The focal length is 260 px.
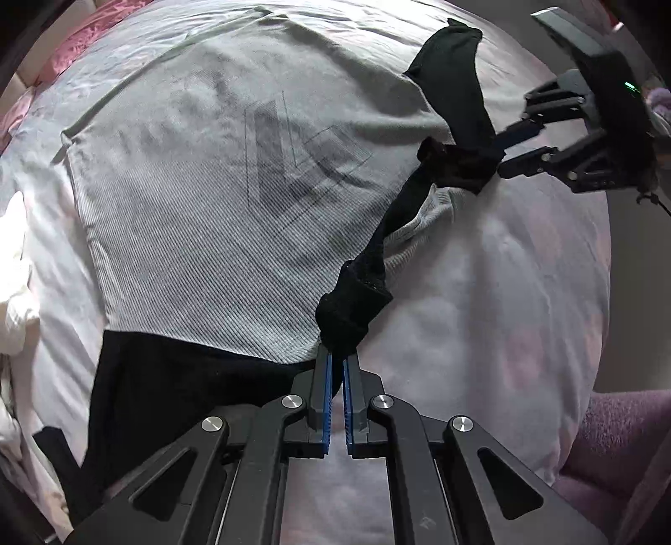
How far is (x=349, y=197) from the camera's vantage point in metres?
0.152

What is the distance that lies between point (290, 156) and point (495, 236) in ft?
0.513

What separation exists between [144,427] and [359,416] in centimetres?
13.6

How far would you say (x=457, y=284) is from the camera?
0.502ft

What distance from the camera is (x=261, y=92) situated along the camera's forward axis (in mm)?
159

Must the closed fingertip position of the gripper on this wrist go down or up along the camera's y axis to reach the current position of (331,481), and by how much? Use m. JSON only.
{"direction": "down", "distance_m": 0.083}

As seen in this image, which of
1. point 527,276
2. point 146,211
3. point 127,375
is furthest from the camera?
point 527,276

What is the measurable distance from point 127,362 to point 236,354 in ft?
0.241

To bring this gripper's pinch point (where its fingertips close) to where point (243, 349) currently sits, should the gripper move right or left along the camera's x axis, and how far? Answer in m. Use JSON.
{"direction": "left", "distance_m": 0.049}

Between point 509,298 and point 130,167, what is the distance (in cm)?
30.2

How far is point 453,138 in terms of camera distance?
0.175 meters

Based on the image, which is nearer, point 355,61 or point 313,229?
point 313,229

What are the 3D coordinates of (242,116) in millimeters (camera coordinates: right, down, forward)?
(-69, -123, 154)

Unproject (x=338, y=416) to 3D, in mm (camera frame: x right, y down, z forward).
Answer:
(1, 73, 127)

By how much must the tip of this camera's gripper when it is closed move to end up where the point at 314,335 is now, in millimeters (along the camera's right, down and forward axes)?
(-11, -6, 5)

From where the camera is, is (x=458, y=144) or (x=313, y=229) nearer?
(x=313, y=229)

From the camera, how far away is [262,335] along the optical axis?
0.433 feet

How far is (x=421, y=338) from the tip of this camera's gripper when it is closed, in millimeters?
52

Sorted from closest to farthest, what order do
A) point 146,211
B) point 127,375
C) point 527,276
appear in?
1. point 127,375
2. point 146,211
3. point 527,276

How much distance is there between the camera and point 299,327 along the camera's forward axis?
0.135m

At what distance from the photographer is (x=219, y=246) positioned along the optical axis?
13.7 centimetres

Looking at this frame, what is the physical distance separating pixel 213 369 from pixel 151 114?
22.0 centimetres

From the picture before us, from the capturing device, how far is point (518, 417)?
14.5 cm

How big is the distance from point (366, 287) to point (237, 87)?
0.197 meters

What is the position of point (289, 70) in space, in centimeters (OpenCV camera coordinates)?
(-4.1, -18.5, 16.7)

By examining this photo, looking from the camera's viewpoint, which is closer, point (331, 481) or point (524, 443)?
point (331, 481)

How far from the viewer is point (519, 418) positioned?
0.476 feet
